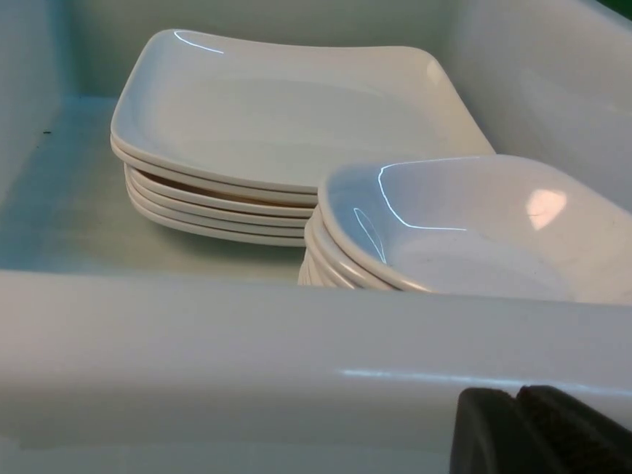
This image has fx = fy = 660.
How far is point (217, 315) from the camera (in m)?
0.126
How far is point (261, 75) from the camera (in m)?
0.505
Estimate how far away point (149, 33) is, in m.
0.544
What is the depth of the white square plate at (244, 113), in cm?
43.9
